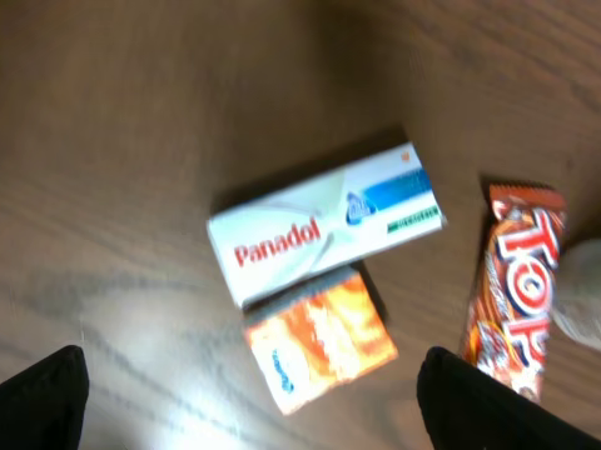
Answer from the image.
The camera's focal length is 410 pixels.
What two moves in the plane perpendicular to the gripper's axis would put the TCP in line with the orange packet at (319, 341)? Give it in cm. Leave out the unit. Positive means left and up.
-3.7, -8.1
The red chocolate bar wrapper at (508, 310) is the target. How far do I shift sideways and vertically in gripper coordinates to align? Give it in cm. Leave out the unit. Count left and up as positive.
-14.7, -7.3
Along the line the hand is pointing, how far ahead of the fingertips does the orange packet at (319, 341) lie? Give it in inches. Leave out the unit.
3.9
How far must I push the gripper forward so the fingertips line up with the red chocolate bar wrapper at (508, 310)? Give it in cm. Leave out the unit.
11.5
